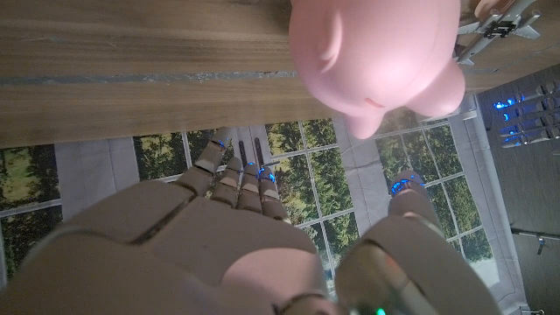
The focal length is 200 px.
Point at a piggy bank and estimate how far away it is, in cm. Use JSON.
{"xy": [372, 46], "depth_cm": 11.8}
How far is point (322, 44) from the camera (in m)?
0.128
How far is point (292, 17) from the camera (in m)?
0.154
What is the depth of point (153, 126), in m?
0.427
